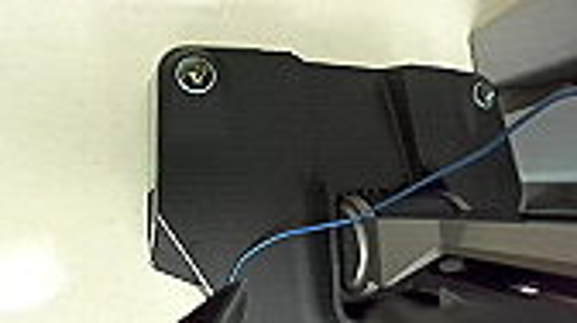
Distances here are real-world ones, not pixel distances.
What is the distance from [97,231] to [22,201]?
14.9 centimetres

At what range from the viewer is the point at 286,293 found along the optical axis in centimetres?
40.2

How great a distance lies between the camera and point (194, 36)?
73.2cm

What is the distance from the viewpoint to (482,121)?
59.6cm

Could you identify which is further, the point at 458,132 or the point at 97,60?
the point at 97,60

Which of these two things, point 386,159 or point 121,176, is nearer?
point 386,159

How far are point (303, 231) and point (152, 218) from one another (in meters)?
0.20

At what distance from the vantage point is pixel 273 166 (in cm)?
44.2

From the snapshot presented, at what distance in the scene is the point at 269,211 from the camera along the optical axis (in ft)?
1.39

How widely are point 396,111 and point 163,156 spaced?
1.334 ft

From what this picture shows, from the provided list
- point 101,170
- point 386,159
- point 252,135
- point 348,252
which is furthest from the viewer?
point 101,170

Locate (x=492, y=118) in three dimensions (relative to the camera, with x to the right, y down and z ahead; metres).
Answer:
(0.398, -0.084, 0.606)

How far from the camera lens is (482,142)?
582mm

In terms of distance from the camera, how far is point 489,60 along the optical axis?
94.9 centimetres

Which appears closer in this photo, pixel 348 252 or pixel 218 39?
pixel 348 252

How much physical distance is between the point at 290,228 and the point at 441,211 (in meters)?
0.20

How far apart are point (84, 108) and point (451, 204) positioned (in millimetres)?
711

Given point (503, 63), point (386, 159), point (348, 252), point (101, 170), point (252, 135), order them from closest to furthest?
point (348, 252) < point (252, 135) < point (386, 159) < point (101, 170) < point (503, 63)

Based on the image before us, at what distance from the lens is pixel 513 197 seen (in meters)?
0.58

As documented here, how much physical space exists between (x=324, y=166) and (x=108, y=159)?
0.46 metres

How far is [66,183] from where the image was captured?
628 mm

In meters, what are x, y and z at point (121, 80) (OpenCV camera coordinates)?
(-0.362, -0.176, 0.678)

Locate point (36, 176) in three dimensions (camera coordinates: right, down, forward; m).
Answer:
(-0.499, 0.030, 0.616)
